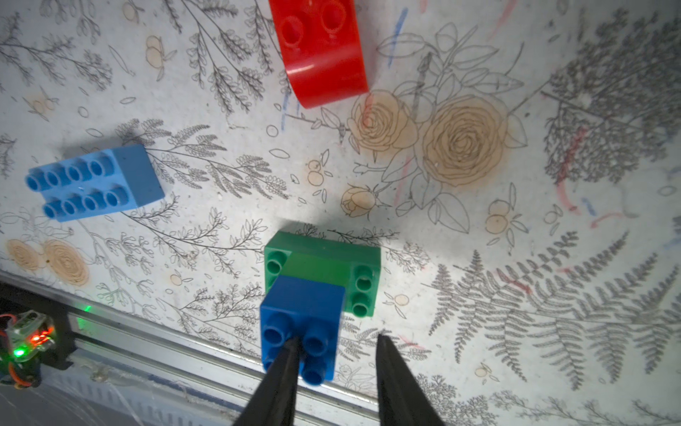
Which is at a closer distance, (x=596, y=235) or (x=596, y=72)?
(x=596, y=72)

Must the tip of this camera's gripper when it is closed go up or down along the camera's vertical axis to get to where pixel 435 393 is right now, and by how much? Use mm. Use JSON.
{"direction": "down", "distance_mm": 70}

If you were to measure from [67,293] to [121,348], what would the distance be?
6.2 cm

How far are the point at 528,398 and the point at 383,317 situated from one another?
11.1 cm

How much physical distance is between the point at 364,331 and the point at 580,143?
0.148 m

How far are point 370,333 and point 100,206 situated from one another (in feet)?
0.580

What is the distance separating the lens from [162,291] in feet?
0.594

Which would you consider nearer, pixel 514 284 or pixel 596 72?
pixel 596 72

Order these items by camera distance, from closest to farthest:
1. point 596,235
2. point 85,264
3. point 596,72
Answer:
1. point 596,72
2. point 596,235
3. point 85,264

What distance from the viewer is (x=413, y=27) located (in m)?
0.102

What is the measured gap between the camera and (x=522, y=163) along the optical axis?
11.2 cm

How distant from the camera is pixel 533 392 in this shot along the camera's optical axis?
0.513 ft

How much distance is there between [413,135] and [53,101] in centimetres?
20.9

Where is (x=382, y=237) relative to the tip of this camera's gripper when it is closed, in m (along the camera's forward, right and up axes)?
(0.042, 0.026, 0.037)

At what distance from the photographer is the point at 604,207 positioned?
113mm

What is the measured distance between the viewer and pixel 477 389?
164mm

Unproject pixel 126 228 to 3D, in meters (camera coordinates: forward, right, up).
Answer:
(0.165, -0.146, -0.010)

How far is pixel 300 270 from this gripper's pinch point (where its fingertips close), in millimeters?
36

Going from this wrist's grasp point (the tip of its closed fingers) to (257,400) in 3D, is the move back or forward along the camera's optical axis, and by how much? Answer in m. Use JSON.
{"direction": "back", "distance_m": 0.032}

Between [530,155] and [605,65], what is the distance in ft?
0.127

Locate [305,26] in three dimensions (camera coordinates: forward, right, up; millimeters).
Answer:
(90, -12, 65)

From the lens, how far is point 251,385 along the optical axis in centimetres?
20.1

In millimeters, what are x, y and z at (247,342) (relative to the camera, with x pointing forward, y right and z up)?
(184, -69, -93)

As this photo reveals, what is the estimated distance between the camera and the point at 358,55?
93 millimetres

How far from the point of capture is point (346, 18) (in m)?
0.088

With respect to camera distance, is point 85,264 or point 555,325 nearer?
point 555,325

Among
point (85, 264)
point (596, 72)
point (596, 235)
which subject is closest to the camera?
point (596, 72)
